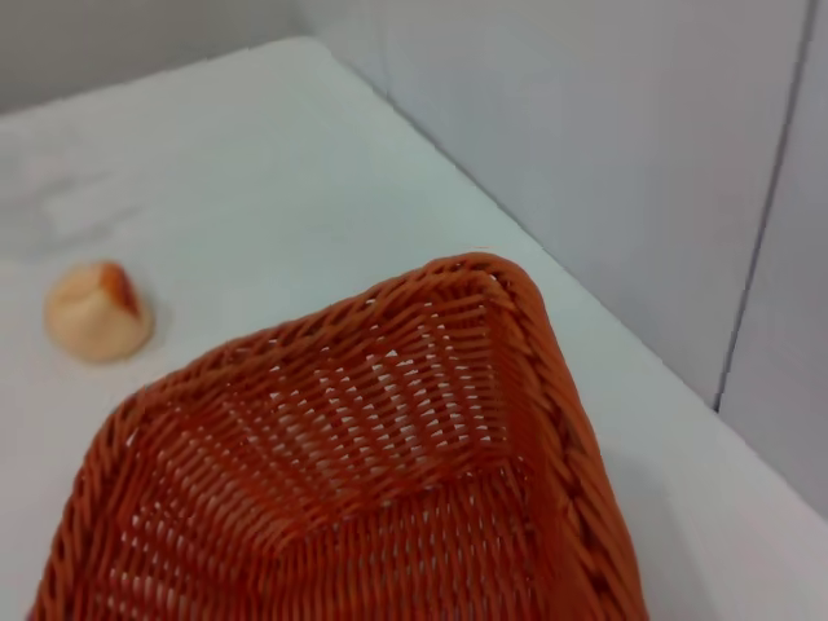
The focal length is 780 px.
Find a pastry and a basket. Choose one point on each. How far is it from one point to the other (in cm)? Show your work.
Pastry: at (93, 312), depth: about 42.7 cm
Basket: at (362, 492), depth: about 36.0 cm
Gap in the image plane: about 17.2 cm
Depth gap = 42.7 - 36.0 = 6.7 cm
Straight-line distance = sqrt(gap in the image plane^2 + depth gap^2) = sqrt(17.2^2 + 6.7^2) = 18.5 cm
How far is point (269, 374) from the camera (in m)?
0.322
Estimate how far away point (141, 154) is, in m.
0.631
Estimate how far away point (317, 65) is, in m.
0.727
